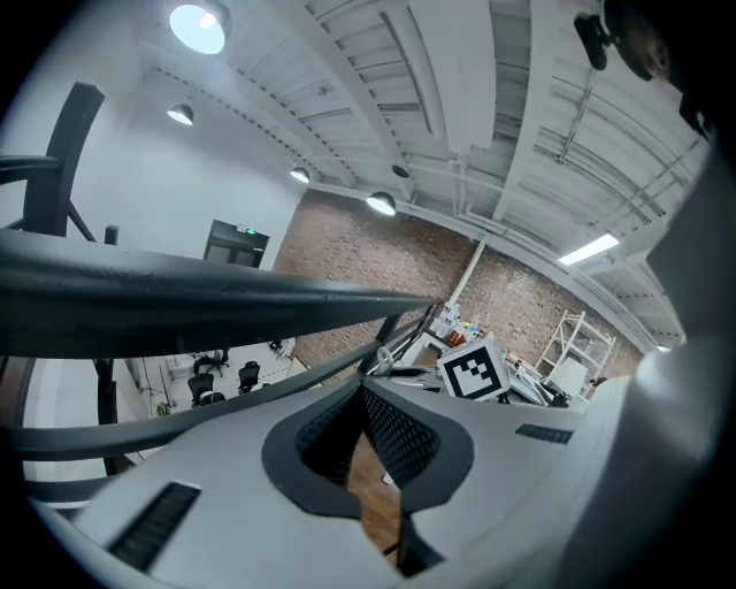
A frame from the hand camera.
By what amount is pixel (360, 281) deeper than pixel (434, 289)? Round it. -> 0.9 m
Determine whether pixel (412, 148) is positioned at a distance of less than 4 m from the camera. Write 1 for yes and 0 for no. -> 1
Is the separation between pixel (484, 162) and the camera under 1 m? Write 1 for yes and 0 for no. -> 0
I want to know how far pixel (243, 200) is from the camera. Round it. -> 4.1 m
Quick one: depth of pixel (384, 242)? Round it. -> 4.2 m
Please report the distance between the lens and pixel (363, 173). Round it. -> 4.3 m
